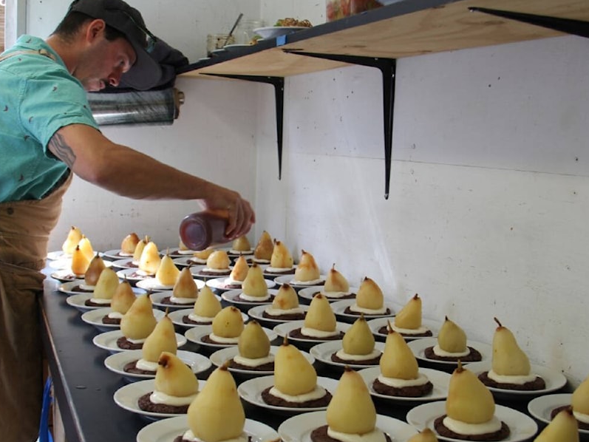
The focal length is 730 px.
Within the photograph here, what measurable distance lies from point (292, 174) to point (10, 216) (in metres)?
1.16

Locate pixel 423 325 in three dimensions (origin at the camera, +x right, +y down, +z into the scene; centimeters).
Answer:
(32, 26, 181)

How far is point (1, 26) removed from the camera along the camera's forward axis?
8.24m

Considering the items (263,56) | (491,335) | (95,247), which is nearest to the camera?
(491,335)

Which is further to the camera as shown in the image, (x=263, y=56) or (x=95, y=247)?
(x=95, y=247)

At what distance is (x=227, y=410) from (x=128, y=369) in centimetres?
41

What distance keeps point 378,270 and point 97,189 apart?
4.40 feet

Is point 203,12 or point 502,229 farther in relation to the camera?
point 203,12

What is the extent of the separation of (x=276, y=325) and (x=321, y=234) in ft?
2.39

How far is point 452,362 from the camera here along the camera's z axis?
152 centimetres

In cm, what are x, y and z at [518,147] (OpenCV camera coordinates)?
(48, -16, 159)

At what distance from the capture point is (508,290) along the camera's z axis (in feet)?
5.37

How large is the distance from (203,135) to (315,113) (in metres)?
0.69

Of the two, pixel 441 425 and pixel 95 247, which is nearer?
pixel 441 425

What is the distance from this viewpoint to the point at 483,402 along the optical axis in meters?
1.18

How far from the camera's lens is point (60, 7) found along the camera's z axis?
2.81m

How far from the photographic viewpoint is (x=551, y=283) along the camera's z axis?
59.5 inches

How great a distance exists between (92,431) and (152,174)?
21.9 inches

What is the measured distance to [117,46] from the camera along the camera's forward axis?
1989mm

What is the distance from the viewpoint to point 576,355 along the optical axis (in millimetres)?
1459

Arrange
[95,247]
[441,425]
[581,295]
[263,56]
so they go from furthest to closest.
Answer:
1. [95,247]
2. [263,56]
3. [581,295]
4. [441,425]

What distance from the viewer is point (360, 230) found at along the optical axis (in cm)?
224

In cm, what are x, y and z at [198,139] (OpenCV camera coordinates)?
(-40, -34, 304)
